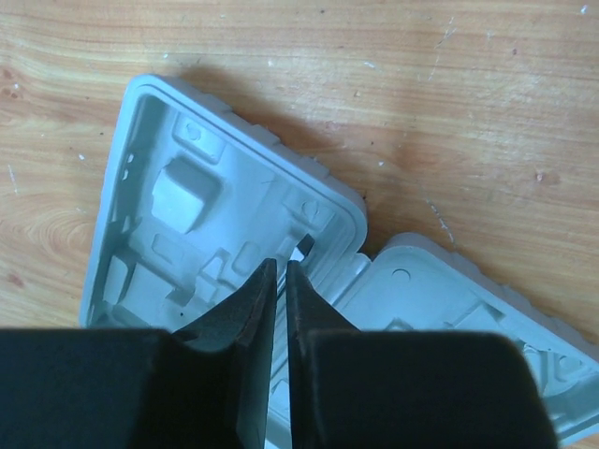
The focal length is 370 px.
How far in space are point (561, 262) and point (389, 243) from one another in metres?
0.071

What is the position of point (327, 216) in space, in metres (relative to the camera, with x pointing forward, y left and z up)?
(0.173, -0.014, 0.003)

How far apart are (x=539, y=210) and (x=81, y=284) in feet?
0.960

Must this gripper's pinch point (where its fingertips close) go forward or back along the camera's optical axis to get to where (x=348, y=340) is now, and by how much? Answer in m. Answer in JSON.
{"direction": "back", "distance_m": 0.116}

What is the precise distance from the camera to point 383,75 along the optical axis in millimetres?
142

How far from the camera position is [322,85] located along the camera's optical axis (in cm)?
15.2

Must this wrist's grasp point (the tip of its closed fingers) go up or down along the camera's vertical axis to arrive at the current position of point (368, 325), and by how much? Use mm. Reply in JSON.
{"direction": "down", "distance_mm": 34}

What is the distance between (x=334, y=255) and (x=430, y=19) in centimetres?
10.1

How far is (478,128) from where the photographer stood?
140 mm

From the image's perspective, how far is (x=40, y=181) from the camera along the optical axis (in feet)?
0.769

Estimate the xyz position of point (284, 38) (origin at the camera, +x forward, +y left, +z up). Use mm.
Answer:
(148, 5, 75)

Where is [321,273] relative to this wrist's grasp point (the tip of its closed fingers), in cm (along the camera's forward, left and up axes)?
(2.4, -1.8, -0.5)

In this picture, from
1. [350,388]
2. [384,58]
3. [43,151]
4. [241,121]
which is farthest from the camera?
[43,151]

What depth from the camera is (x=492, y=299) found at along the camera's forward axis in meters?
0.150

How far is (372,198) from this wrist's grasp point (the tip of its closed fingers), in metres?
0.054

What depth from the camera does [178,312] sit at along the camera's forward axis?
22.4 centimetres

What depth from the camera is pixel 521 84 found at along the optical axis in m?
0.129

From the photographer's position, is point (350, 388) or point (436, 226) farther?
point (436, 226)

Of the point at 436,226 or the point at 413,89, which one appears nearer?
the point at 413,89

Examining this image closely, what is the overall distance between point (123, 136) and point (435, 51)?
13.9 centimetres

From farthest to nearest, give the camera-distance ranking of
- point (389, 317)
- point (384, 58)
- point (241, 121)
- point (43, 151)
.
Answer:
point (43, 151)
point (389, 317)
point (241, 121)
point (384, 58)

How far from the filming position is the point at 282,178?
0.173m

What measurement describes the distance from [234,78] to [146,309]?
0.529 ft

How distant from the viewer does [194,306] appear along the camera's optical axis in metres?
0.219

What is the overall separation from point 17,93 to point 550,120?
267mm

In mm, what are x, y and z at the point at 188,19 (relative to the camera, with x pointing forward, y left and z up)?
(157, 47, 88)

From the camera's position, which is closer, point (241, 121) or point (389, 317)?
point (241, 121)
